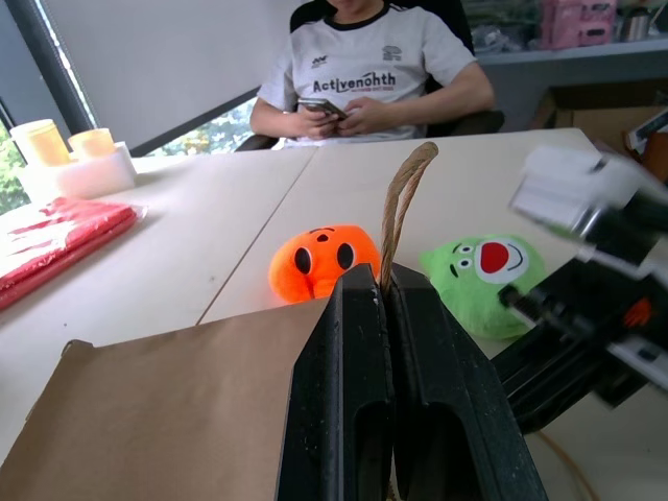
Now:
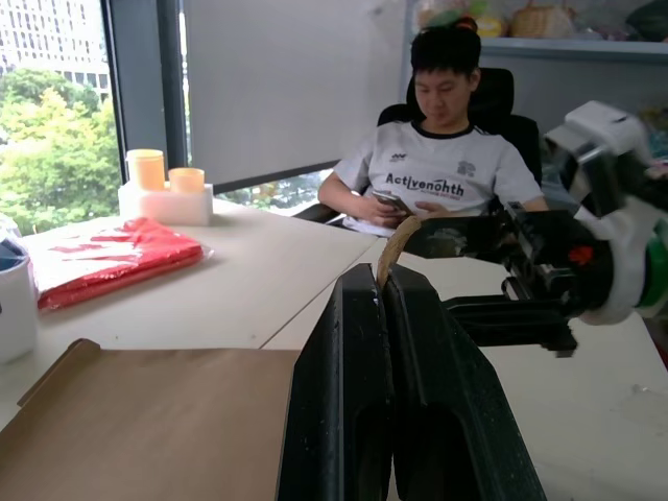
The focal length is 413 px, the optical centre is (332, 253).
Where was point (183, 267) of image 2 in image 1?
[118, 235]
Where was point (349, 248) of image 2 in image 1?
[287, 169]
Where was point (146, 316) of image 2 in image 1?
[91, 295]
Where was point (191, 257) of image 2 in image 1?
[123, 221]
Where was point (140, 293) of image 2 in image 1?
[78, 275]
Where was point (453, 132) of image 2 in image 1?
[369, 16]
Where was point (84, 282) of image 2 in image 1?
[8, 281]
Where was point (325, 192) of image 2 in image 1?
[256, 121]
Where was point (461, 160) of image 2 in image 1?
[385, 45]
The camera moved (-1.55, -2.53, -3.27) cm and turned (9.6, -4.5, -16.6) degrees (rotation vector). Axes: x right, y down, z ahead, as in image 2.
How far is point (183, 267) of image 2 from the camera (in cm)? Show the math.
In image 1: (118, 235)
Lens distortion: small
Without the rotation = (118, 235) rotated by (-9.6, 4.5, 16.6) degrees = (162, 249)
Parallax in x = 162 - 183 = -21 px
Pixels from centre = 162 - 332 = -170 px
Depth = (focal length * move right - pixels from centre * move ahead) / parallax = (413 * (-1.55) - (-170) * (-3.27)) / (-21) = (-640.15 - 555.9) / (-21) = -1196.05 / (-21) = 57.0 cm
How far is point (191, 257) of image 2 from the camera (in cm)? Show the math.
In image 1: (123, 221)
Lens distortion: small
Without the rotation = (123, 221) rotated by (-9.6, 4.5, 16.6) degrees = (171, 238)
Parallax in x = 171 - 191 = -20 px
Pixels from centre = 171 - 332 = -161 px
Depth = (focal length * move right - pixels from centre * move ahead) / parallax = (413 * (-1.55) - (-161) * (-3.27)) / (-20) = (-640.15 - 526.47) / (-20) = -1166.62 / (-20) = 58.3 cm
